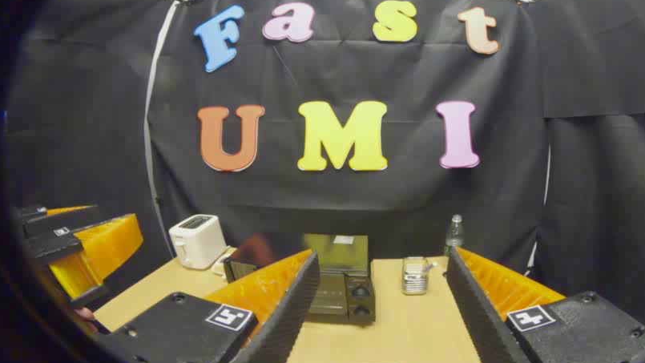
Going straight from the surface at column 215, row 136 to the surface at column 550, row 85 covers 150cm.
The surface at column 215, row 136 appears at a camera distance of 96cm.
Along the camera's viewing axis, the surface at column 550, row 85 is 73cm out.
